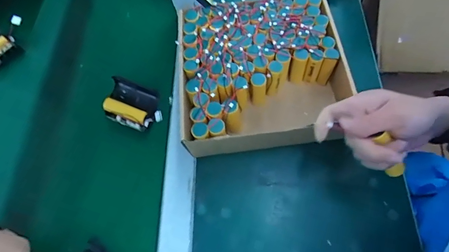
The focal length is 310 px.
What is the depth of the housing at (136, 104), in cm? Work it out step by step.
Edge pixels: (106, 96), (162, 120)
Actual size ~ 9.2 cm
Size in pixels = sqrt((162 - 106)**2 + (120 - 96)**2) = 61 px
Distance = focal length * actual size / size in pixels = 310 * 9.2 / 61 = 46.8 cm
